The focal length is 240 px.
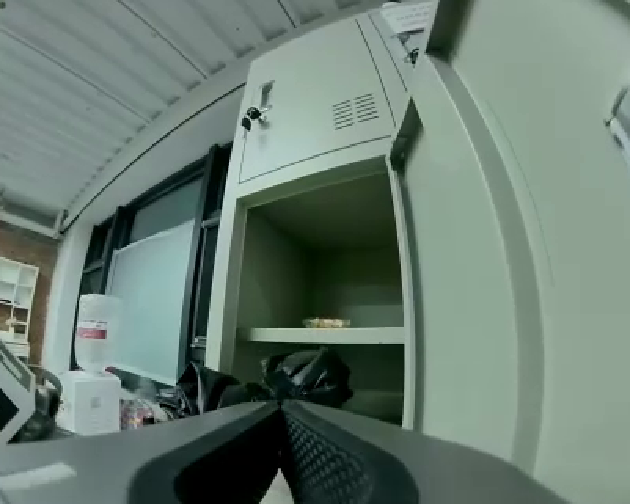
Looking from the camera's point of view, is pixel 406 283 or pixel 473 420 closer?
pixel 473 420

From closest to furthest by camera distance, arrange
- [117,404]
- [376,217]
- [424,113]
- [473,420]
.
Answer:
[473,420] → [424,113] → [376,217] → [117,404]

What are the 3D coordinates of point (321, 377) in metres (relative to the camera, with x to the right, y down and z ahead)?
(0.009, 0.131, 0.227)

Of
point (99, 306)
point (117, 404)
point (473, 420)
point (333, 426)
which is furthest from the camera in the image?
point (99, 306)

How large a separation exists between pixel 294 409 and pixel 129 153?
2699 millimetres

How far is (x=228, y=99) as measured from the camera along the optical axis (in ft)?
4.704

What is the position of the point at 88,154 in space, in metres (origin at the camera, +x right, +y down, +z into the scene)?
(-2.386, -1.173, 1.854)

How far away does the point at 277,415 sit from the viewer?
8.8 centimetres

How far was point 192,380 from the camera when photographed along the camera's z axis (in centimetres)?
17.7

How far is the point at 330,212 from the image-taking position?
1.409 feet

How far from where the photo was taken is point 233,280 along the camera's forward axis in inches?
13.28

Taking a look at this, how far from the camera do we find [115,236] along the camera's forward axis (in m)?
2.230

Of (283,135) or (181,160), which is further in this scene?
(181,160)

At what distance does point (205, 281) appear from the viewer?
4.393 feet

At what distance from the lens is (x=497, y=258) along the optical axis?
0.107 metres

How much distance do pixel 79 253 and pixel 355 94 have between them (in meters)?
3.947

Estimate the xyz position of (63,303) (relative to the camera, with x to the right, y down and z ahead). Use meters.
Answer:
(-3.313, 0.576, 2.071)

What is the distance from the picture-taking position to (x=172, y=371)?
128.1cm

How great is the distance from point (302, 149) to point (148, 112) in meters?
2.167

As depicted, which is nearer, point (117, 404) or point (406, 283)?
point (406, 283)

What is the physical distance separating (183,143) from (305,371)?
2.096 meters

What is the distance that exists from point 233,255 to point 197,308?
1.129 m

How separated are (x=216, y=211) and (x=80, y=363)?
4.129 feet
